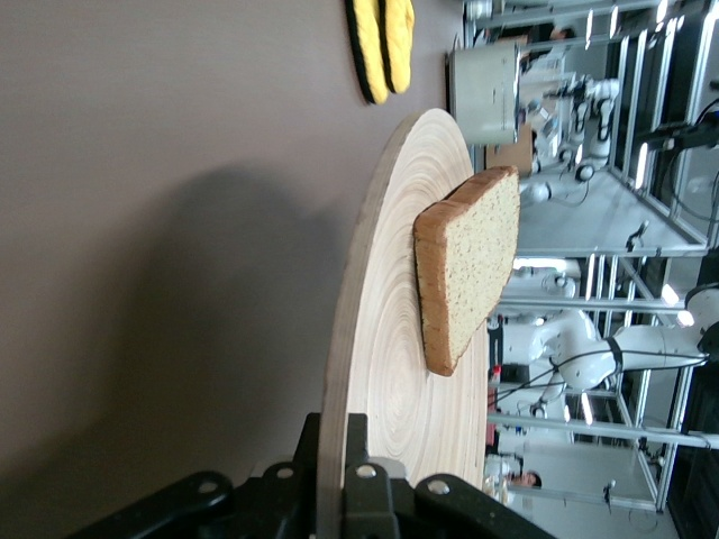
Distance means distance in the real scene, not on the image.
Based on this photo, what's the distance between the point at x=347, y=149 and the point at x=330, y=185? No need to be exact. Tell me briefly.
Answer: Around 6 cm.
farther from camera: the point at x=347, y=149 than the point at x=160, y=401? True or false?
Answer: True
what's the gap in depth from the point at x=45, y=489 to the point at x=118, y=408
No need to be exact. Answer in a sentence.
Answer: Depth difference is 3 cm.
Estimate the distance from the camera to the point at x=484, y=131. No need to be exact. Tell me briefly.
Answer: About 113 cm from the camera.
distance from the point at x=484, y=131 to the point at x=201, y=156? No need to be exact. Tell me briefly.
Answer: 104 cm
Which of the point at x=330, y=185 and the point at x=201, y=156 is at the front, depth-wise? Answer in a sentence.
Answer: The point at x=201, y=156 is the nearer one.
